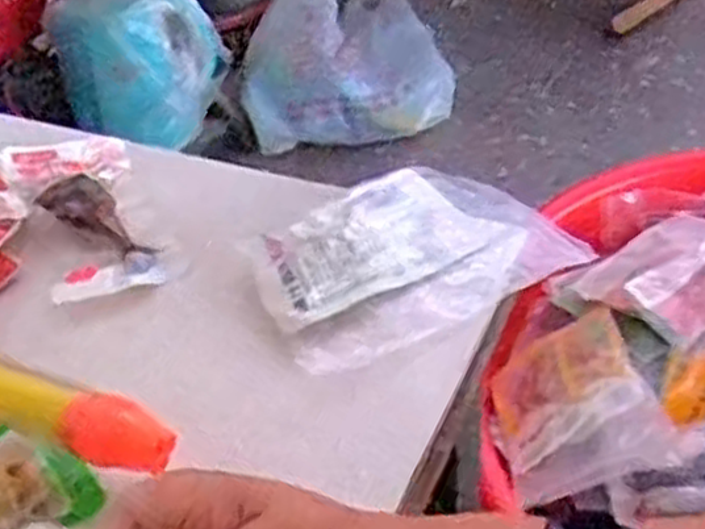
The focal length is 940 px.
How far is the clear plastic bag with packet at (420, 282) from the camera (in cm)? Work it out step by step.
Edges: (295, 362), (562, 230)
Real span ≈ 17.9 cm
Span in the image = √((562 − 295)² + (362 − 230)²) = 298 px
Distance = focal length × real span ÷ span in the image = 940 × 17.9 ÷ 298 = 56.5 cm
